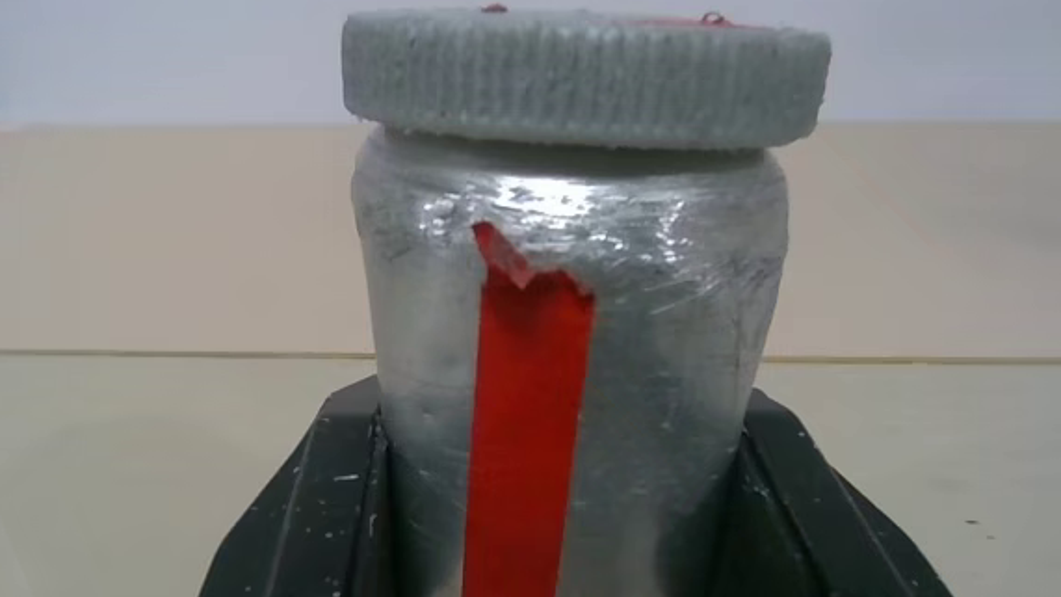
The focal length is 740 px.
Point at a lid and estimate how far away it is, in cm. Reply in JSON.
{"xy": [493, 73], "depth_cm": 5.8}
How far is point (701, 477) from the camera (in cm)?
6.9
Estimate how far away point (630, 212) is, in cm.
6.0
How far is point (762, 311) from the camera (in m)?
0.067
